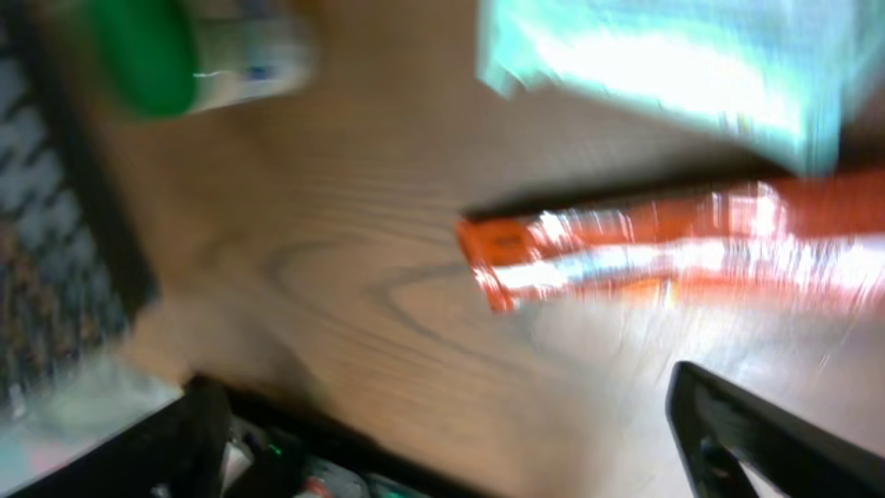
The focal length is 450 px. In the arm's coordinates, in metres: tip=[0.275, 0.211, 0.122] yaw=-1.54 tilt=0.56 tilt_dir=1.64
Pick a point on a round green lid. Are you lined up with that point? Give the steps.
Round green lid: at (143, 28)
Going straight down, the gripper lands at: (596, 221)
Gap right in the picture ~ -0.157 m
Gap up in the picture ~ 0.074 m
Picture right, in the arm's axes = (cos(yaw), sin(yaw)) = (cos(-1.54), sin(-1.54)) = (0.031, -1.000)
Picture up, in the arm's axes = (-sin(yaw), cos(yaw)) = (1.000, 0.031)
Move = gap right * picture right + gap up * picture up = -0.157 * (0.031, -1.000) + 0.074 * (1.000, 0.031) = (0.069, 0.159) m
Target = tip + move = (0.275, 0.211) + (0.069, 0.159) = (0.344, 0.370) m
Distance to move = sqrt(0.069**2 + 0.159**2) = 0.173 m
Lined up (within 0.02 m)? 0.173 >= 0.02, so no
